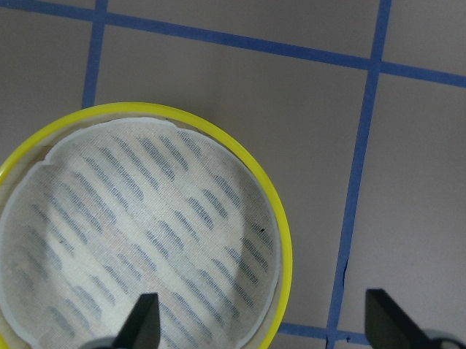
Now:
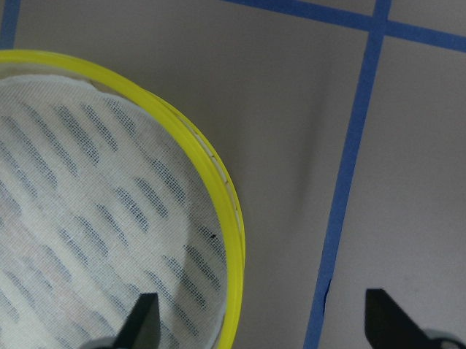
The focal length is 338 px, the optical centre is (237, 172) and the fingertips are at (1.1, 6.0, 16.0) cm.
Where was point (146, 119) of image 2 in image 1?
[210, 145]
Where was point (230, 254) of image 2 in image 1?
[283, 241]
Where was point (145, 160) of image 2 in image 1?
[210, 176]
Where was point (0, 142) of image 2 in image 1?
[99, 168]
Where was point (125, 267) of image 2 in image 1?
[197, 257]
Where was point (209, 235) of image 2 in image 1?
[259, 229]
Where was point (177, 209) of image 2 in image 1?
[235, 211]
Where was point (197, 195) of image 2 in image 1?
[249, 200]
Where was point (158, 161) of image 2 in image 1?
[220, 176]
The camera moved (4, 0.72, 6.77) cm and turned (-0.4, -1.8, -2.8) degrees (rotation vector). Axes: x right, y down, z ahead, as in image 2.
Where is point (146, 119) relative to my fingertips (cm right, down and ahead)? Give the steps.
In image 1: (210, 145)
Lens distortion: small
With the camera's turn undone = (210, 145) rotated by (0.4, 1.8, 2.8) degrees = (222, 142)
Disparity in x = 222 - 146 = 76 px
Pixels from centre = 222 - 237 = -15 px
Depth = (focal length · move right - pixels from centre · move ahead) / disparity = (338 · 4 - (-15) · 6.77) / 76 = (1352 - (-101.55)) / 76 = 1453.55 / 76 = 19.1 cm
Right of the camera = (x - centre x) · depth / focal length = (146 - 237) · 19.1 / 338 = -5.1 cm
Down from the camera = (y - centre y) · depth / focal length = (119 - 172) · 19.1 / 338 = -3.0 cm
Offset = (right, down, depth) - fingertips = (-5.1, -3.0, 19.1) - (1.1, 6.0, 16.0) = (-6.2, -9.0, 3.1) cm
Is that point where the fingertips would close? no
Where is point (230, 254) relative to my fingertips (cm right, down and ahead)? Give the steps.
In image 1: (283, 241)
Lens distortion: small
With the camera's turn undone = (283, 241) rotated by (0.4, 1.8, 2.8) degrees = (290, 241)
Disparity in x = 290 - 230 = 60 px
Pixels from centre = 290 - 237 = 53 px
Depth = (focal length · move right - pixels from centre · move ahead) / disparity = (338 · 4 - 53 · 6.77) / 60 = (1352 - 358.81) / 60 = 993.19 / 60 = 16.6 cm
Right of the camera = (x - centre x) · depth / focal length = (230 - 237) · 16.6 / 338 = -0.3 cm
Down from the camera = (y - centre y) · depth / focal length = (254 - 172) · 16.6 / 338 = 4.0 cm
Offset = (right, down, depth) - fingertips = (-0.3, 4.0, 16.6) - (1.1, 6.0, 16.0) = (-1.4, -2.0, 0.6) cm
Is that point where the fingertips would close? no
